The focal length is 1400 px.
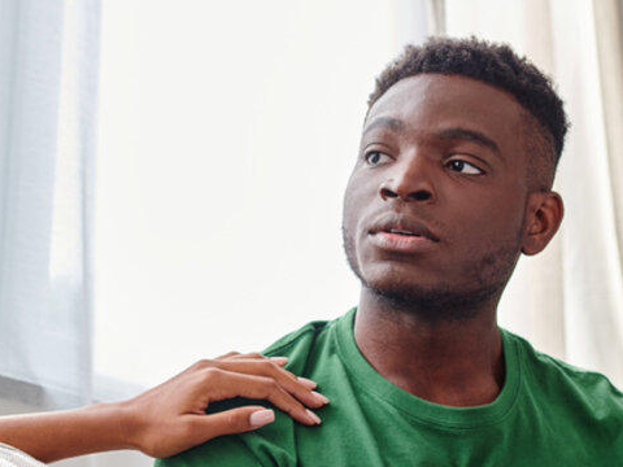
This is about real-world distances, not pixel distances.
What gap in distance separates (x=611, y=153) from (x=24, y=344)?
57.3 inches

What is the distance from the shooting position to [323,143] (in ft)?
7.47

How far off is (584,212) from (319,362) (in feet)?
4.52

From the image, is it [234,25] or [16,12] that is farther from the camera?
[234,25]

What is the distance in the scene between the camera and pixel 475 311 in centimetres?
144

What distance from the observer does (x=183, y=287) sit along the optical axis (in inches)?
76.7

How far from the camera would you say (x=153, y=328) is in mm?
1913

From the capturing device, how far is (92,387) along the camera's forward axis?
5.69ft

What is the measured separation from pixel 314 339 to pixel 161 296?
0.46m

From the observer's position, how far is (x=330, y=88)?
2315 millimetres

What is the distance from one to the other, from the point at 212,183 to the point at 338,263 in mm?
331

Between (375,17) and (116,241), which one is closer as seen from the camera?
(116,241)

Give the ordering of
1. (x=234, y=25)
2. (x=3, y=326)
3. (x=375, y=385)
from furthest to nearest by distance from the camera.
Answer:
(x=234, y=25), (x=3, y=326), (x=375, y=385)

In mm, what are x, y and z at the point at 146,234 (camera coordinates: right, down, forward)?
(-226, 1, 1904)

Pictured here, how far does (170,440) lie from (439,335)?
30 cm

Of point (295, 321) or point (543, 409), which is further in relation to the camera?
point (295, 321)

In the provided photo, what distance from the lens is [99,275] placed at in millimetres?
1851

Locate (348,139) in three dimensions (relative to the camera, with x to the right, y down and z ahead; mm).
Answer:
(60, -155, 2314)

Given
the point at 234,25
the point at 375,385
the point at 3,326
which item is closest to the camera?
the point at 375,385

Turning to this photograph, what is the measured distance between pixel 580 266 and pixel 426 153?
131cm

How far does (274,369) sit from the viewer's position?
138 centimetres

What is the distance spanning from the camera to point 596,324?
2637 mm

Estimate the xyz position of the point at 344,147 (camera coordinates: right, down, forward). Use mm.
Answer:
(53, -141, 2304)
